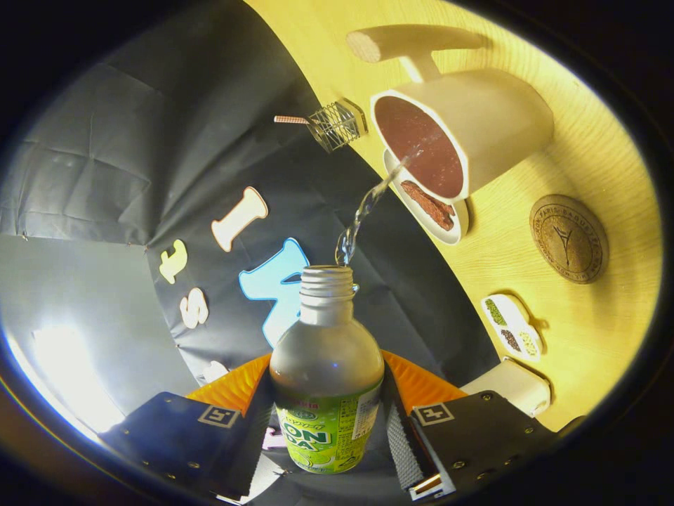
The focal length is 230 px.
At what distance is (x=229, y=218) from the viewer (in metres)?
0.82

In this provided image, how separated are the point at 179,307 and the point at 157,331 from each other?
0.36 metres

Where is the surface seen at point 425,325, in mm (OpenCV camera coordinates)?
(231, 212, 541)

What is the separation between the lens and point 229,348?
2.492 ft

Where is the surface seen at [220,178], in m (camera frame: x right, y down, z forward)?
(-0.505, -0.380, 0.872)

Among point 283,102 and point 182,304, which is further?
point 182,304

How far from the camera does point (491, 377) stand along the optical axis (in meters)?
0.32

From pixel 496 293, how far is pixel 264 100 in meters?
0.96

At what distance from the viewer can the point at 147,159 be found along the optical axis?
65.8 centimetres

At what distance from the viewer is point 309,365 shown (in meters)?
0.09

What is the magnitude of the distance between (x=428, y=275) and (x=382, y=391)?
49.7 cm

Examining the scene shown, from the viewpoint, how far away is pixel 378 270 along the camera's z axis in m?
0.60

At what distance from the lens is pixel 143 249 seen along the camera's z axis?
3.611 ft

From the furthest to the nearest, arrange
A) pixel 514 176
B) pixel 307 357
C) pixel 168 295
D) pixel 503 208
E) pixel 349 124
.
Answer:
pixel 168 295 → pixel 349 124 → pixel 503 208 → pixel 514 176 → pixel 307 357

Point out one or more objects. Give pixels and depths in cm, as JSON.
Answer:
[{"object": "soda bottle", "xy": [327, 393], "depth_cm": 8.8}, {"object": "cup", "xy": [490, 126], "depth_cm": 5.7}]

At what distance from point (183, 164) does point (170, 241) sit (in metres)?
0.47

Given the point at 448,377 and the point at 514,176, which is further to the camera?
the point at 448,377

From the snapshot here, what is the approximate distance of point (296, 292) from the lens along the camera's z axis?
2.200 ft
